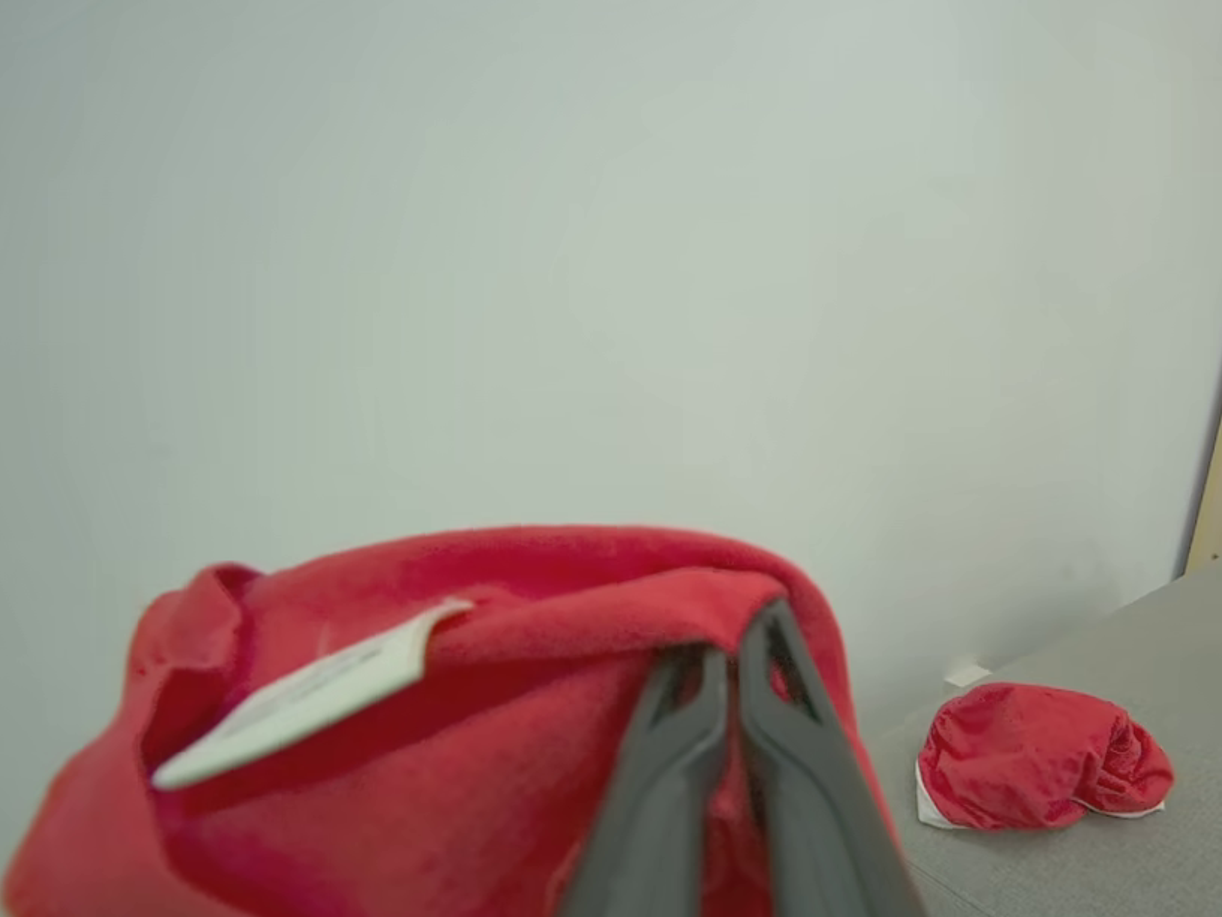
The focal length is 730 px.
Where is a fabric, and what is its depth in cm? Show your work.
Pixel: (1035, 754)
Endpoints: (918, 756), (1165, 756)
Span in pixels = 1165 - 918 = 247 px
Actual span: about 17.6 cm
Distance = focal length * actual span / span in pixels = 730 * 17.6 / 247 = 52.0 cm
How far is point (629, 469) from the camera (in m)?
0.67
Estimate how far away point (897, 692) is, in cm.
104.1
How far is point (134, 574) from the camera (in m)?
0.45
